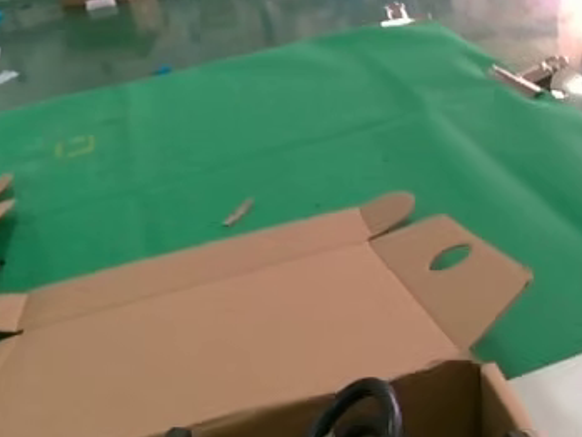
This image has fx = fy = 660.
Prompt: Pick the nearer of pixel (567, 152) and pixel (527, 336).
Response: pixel (527, 336)

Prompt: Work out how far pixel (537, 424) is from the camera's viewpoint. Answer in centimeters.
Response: 29.5 centimetres

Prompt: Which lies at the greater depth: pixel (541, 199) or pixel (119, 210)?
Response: pixel (119, 210)

